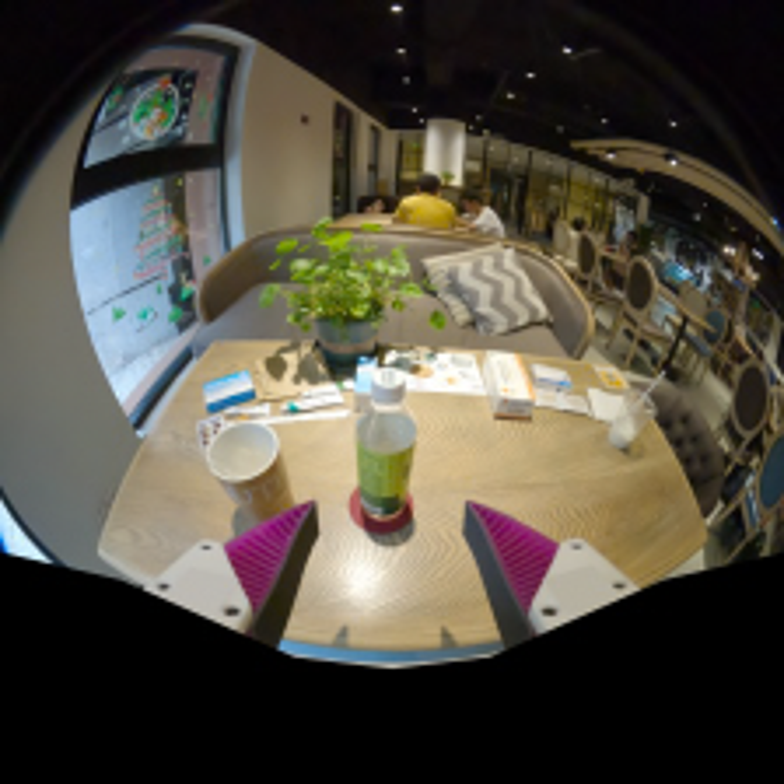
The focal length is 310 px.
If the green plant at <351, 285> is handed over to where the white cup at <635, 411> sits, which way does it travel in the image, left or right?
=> Right.
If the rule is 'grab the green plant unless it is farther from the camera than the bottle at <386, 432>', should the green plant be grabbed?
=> No.
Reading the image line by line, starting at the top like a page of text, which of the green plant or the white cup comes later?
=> The white cup.
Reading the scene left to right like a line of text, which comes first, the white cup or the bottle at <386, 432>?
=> The bottle.
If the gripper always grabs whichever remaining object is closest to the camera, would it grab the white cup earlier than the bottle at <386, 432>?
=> No.
